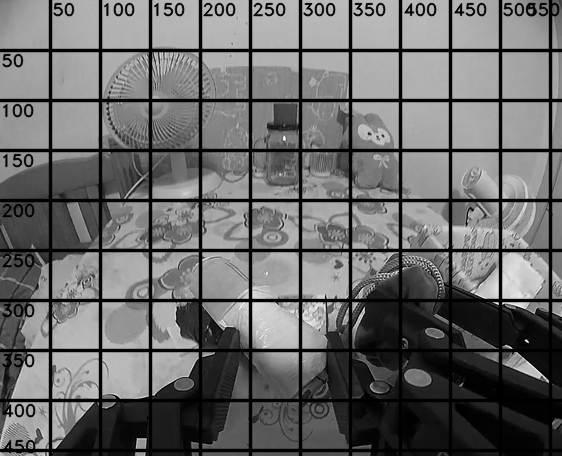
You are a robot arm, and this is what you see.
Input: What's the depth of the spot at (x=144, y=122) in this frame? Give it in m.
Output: The spot at (x=144, y=122) lies at roughly 0.393 m from the camera.
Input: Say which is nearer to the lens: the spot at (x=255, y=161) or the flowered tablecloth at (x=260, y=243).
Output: Checking the spot at (x=255, y=161) against the flowered tablecloth at (x=260, y=243), the one with less depth is the flowered tablecloth at (x=260, y=243).
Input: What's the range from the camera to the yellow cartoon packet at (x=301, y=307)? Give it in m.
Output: Looking through the camera, the yellow cartoon packet at (x=301, y=307) is about 0.245 m away.
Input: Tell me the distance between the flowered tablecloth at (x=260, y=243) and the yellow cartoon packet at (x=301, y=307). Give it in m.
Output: The straight-line distance between the flowered tablecloth at (x=260, y=243) and the yellow cartoon packet at (x=301, y=307) is 0.160 m.
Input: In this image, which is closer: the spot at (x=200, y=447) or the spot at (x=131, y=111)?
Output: From the camera's viewpoint, the closer of the spot at (x=200, y=447) and the spot at (x=131, y=111) is the spot at (x=200, y=447).
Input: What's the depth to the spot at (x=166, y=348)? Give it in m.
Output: The spot at (x=166, y=348) lies at roughly 0.223 m from the camera.
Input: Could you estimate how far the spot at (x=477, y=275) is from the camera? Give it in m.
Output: From the lens, the spot at (x=477, y=275) is about 0.286 m away.
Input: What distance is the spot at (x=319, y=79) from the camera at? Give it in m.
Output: The distance between the lens and the spot at (x=319, y=79) is 0.603 m.
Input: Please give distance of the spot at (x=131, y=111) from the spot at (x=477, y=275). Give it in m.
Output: The distance of the spot at (x=131, y=111) from the spot at (x=477, y=275) is about 0.603 m.
